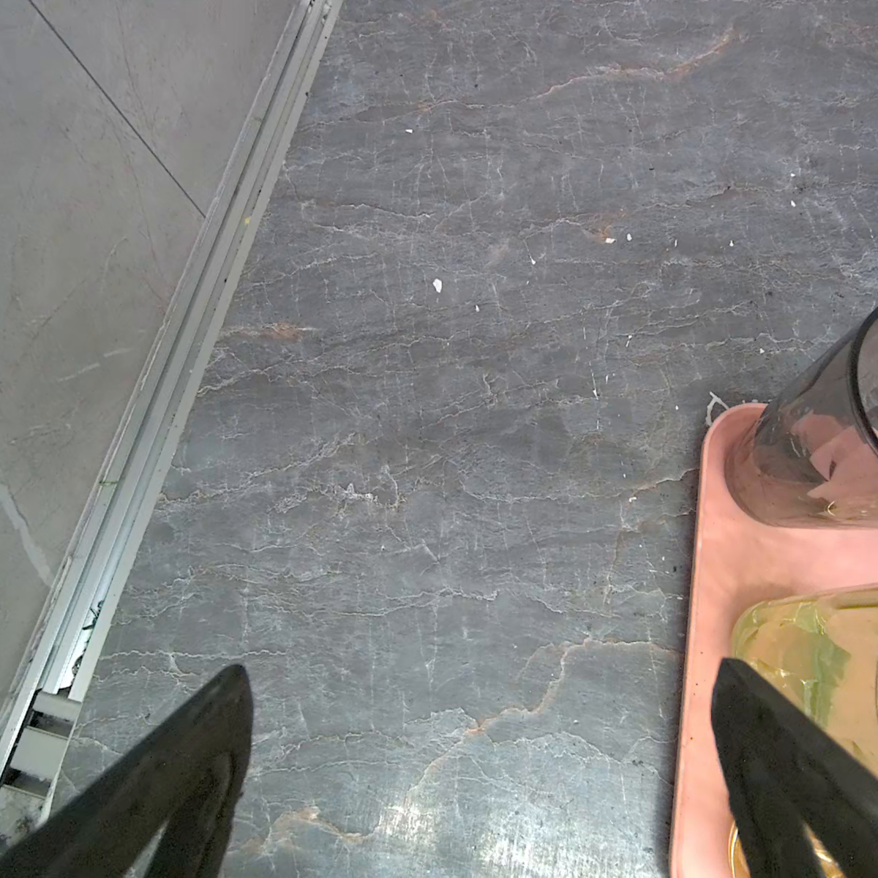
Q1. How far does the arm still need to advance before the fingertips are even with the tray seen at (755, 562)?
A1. 16.1 cm.

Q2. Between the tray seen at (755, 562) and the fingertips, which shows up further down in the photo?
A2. The fingertips.

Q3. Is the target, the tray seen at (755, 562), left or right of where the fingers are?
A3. Right.

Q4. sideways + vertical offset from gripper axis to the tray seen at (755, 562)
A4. 16.3 cm to the right, then 11.4 cm down.

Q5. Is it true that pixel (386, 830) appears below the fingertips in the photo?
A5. Yes.

